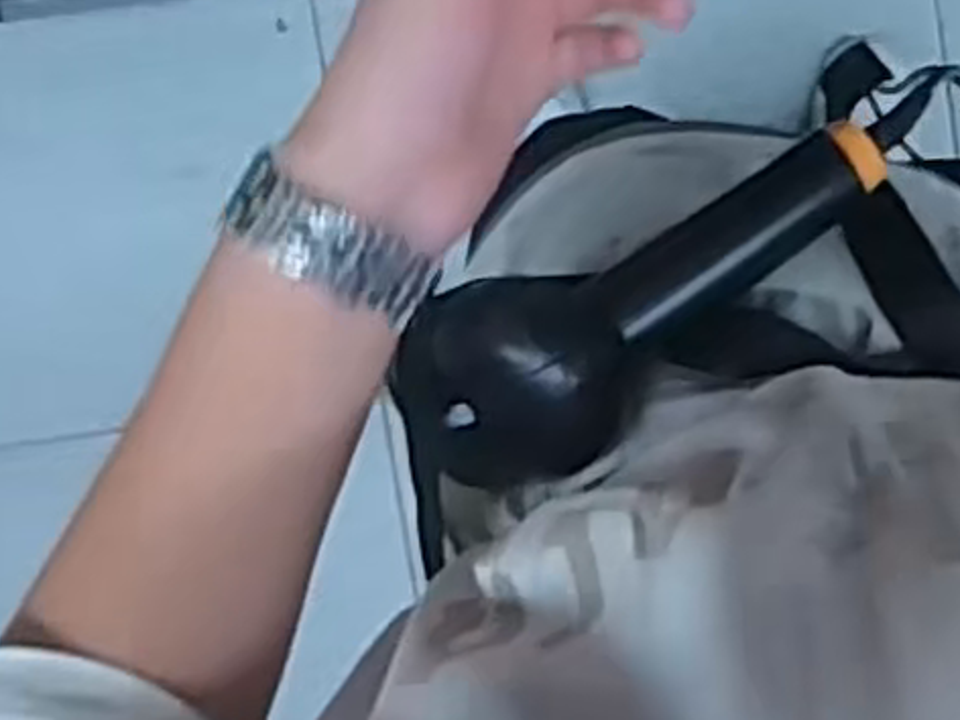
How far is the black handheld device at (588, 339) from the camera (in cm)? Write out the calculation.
Opposite edges: (401, 386), (886, 176)
Real size ≈ 16.2 cm
Apparent size = sqrt((886 - 401)^2 + (386 - 176)^2) = 529 px
Focal length ≈ 1420 px
Depth = focal length * real size / apparent size = 1420 * 16.2 / 529 = 43.5 cm
